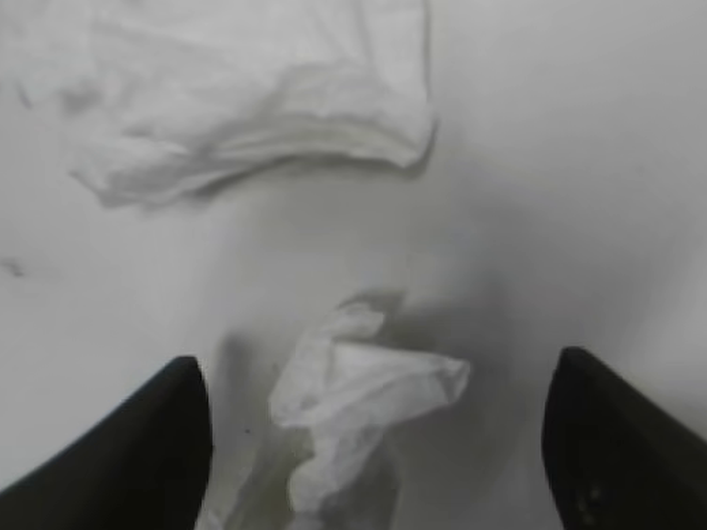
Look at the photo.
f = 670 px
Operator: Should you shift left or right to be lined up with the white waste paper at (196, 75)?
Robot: Left
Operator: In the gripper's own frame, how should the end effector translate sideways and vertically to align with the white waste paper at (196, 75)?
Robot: Left 1.1 in, then up 2.3 in
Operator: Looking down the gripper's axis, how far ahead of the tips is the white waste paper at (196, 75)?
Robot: Roughly 0.3 in
